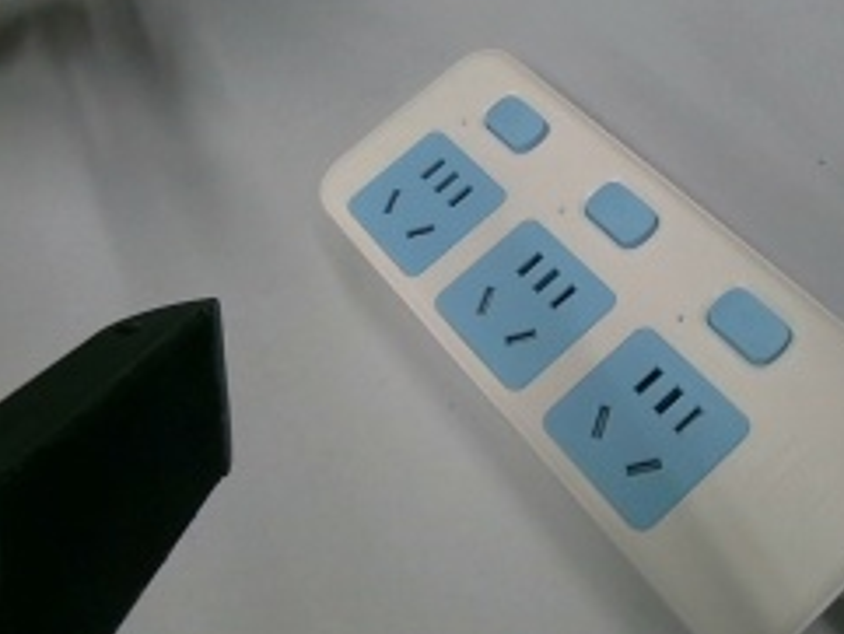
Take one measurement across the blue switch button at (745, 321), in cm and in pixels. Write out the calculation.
True size ≈ 1.8 cm
Edges: (721, 297), (780, 357)
Apparent size = √((780 - 721)² + (357 - 297)²) = 84 px
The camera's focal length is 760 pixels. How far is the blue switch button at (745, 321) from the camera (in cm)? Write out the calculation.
Distance from the camera = focal length · true size / apparent size = 760 · 1.8 / 84 = 16.3 cm
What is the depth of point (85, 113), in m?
0.299
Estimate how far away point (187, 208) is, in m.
0.266
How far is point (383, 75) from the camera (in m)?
0.271
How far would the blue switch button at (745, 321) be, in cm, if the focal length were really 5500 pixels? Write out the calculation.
Distance from the camera = focal length · true size / apparent size = 5500 · 1.8 / 84 = 117.9 cm
